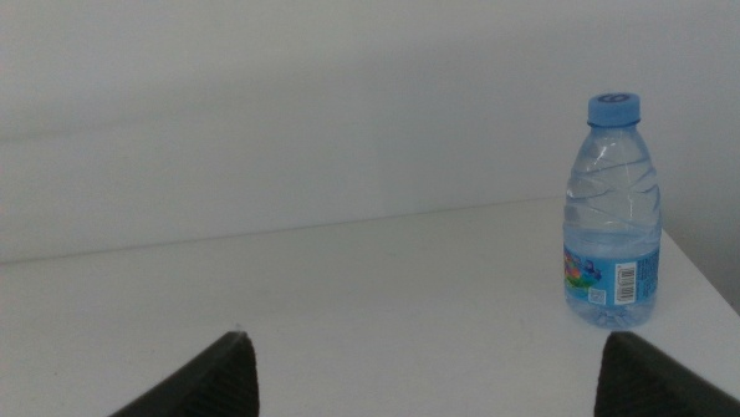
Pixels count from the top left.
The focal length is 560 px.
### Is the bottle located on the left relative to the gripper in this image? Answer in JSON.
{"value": false}

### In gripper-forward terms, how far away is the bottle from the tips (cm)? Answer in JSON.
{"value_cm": 25.7}

